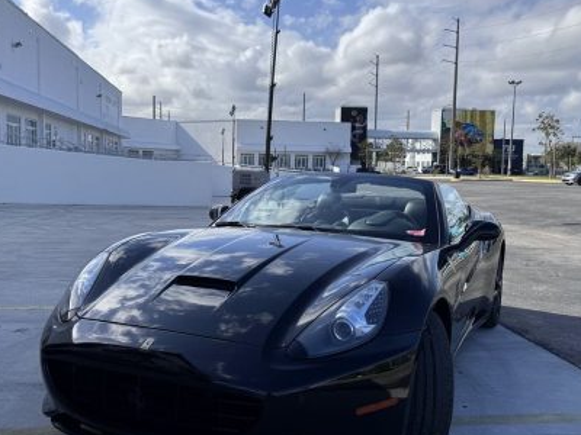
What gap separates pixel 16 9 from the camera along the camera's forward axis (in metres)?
34.1

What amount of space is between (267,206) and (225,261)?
4.28ft

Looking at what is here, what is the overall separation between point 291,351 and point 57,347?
1027 millimetres

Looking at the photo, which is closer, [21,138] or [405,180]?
[405,180]

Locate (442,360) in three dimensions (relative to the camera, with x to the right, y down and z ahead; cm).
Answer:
(72, 68, 300)

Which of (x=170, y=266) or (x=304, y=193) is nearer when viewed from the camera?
(x=170, y=266)

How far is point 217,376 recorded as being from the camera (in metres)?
2.37

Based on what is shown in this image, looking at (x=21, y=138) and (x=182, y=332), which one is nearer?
(x=182, y=332)

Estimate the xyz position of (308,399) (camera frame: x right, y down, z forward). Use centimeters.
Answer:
(7, 69, 238)

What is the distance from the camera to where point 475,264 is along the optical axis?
436 cm

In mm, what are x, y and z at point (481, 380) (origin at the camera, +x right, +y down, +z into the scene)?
(1245, 1065, 4123)

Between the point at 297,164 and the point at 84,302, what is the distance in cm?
7063

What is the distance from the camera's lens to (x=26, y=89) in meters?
35.2

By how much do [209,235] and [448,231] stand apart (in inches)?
58.4

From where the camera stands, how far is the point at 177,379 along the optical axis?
7.88 feet

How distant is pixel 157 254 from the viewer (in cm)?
338

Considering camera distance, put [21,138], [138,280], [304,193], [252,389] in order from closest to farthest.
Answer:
[252,389] < [138,280] < [304,193] < [21,138]

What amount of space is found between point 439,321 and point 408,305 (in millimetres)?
405

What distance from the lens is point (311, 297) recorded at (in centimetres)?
276

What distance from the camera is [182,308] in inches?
107

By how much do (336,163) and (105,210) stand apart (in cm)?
5672

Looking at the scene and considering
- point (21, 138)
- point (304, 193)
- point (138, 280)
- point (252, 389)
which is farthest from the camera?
point (21, 138)

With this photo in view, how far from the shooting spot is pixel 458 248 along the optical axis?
12.4ft
